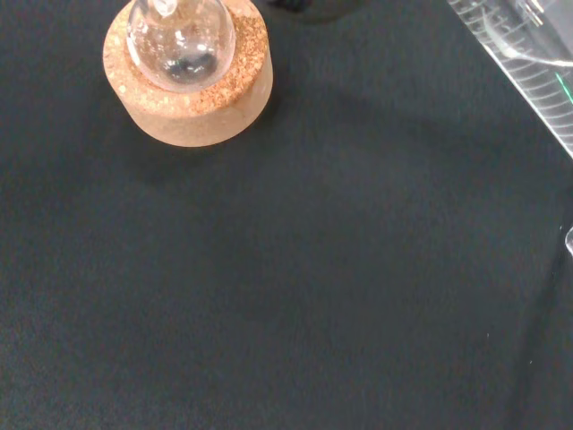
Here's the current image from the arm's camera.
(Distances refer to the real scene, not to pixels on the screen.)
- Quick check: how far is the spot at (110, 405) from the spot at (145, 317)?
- 3.8cm
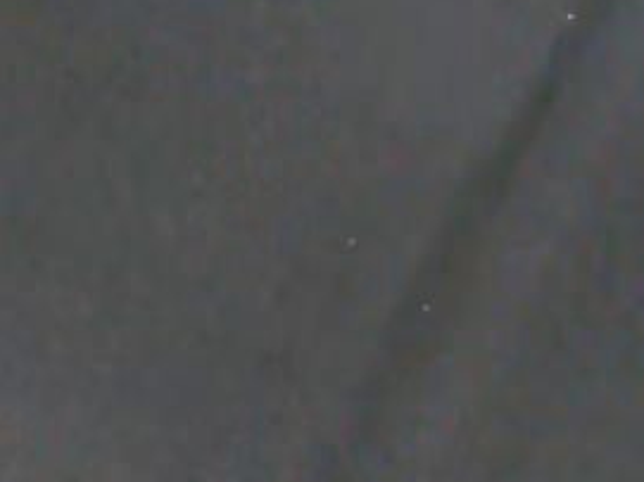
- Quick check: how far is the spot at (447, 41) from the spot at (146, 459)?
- 9.7cm
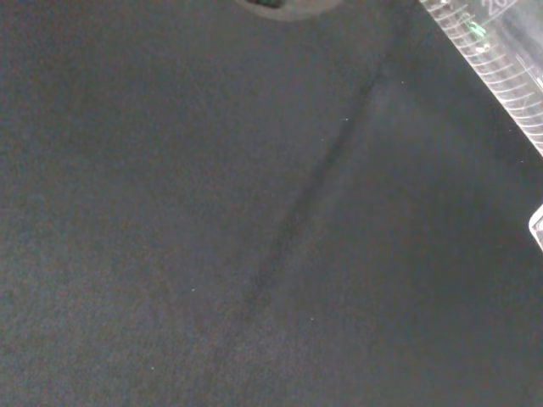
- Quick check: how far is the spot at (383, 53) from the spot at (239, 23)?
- 8.8cm
